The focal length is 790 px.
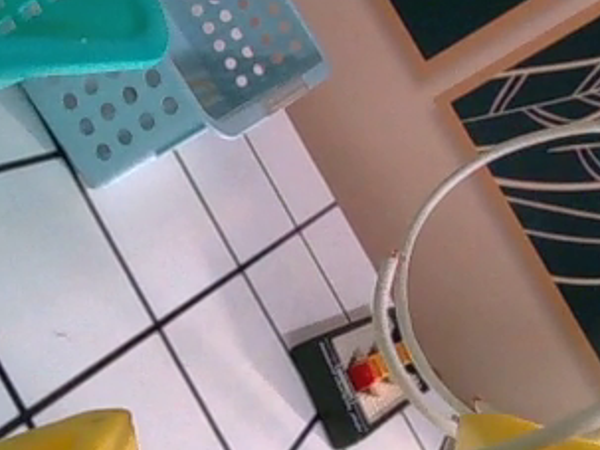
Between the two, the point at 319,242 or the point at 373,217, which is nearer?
the point at 319,242

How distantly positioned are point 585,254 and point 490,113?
143mm

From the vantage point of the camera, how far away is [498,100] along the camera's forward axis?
0.668 meters

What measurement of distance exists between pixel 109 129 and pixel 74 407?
0.430 feet

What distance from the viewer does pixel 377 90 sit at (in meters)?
0.702

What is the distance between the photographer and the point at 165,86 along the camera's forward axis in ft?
1.174

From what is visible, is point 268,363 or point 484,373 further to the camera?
point 484,373

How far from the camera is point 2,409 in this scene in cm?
30.1

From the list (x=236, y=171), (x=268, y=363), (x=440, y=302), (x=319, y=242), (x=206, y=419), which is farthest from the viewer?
(x=440, y=302)

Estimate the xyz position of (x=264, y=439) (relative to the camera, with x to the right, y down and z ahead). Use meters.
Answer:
(-0.019, 0.114, 0.431)

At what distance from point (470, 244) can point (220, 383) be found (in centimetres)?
34.8

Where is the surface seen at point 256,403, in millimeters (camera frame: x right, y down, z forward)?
(-24, 98, 440)

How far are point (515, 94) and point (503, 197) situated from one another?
0.089 m

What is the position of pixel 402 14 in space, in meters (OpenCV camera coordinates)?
(0.091, -0.185, 0.679)

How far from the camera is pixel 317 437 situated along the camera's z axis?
475 mm

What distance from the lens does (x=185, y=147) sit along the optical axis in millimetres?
499

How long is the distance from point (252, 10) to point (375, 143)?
0.217m

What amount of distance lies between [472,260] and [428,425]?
161mm

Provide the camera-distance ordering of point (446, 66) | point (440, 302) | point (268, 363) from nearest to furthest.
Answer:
point (268, 363), point (446, 66), point (440, 302)

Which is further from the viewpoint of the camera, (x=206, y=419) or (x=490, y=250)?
(x=490, y=250)

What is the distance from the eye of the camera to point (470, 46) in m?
0.665

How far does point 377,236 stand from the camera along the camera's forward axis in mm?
732

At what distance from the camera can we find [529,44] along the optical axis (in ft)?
2.128
